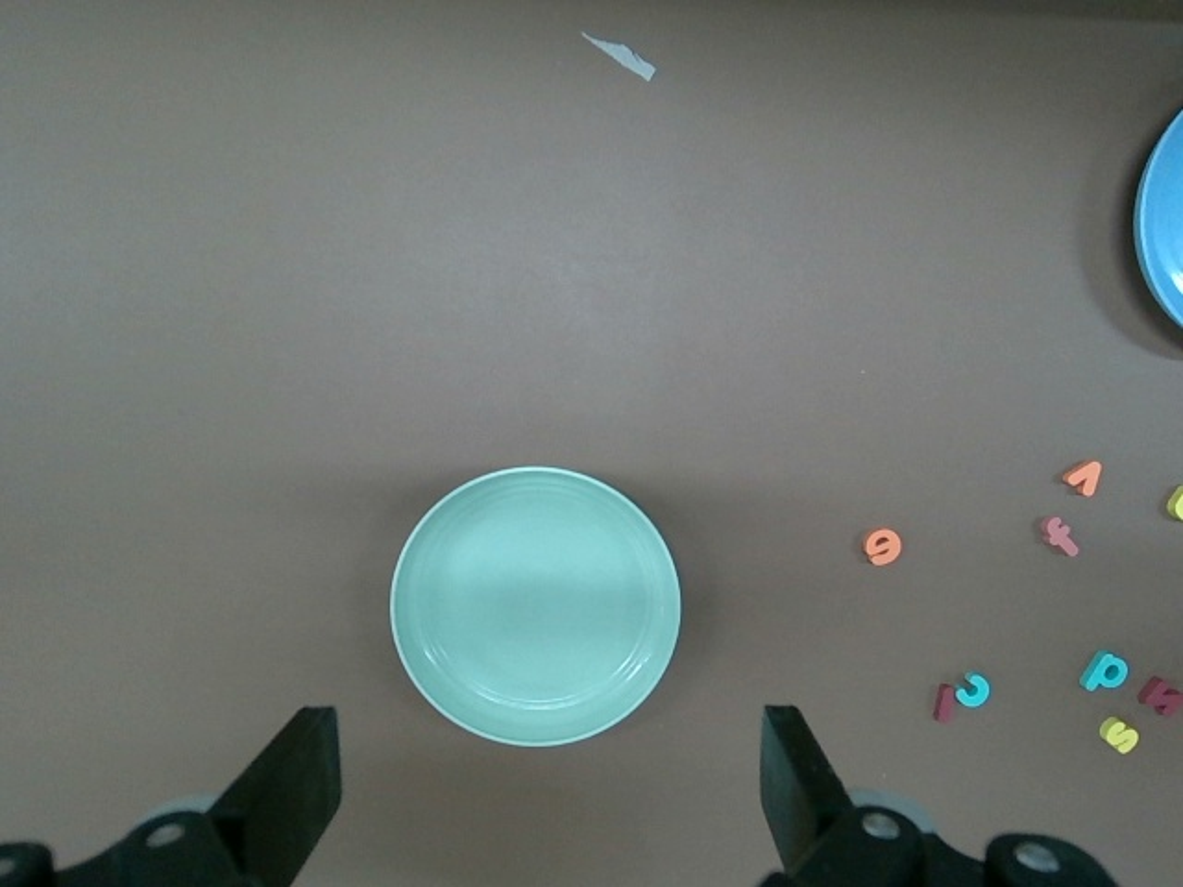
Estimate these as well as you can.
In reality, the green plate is one hundred ninety-eight millimetres wide.
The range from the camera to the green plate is five hundred twelve millimetres.
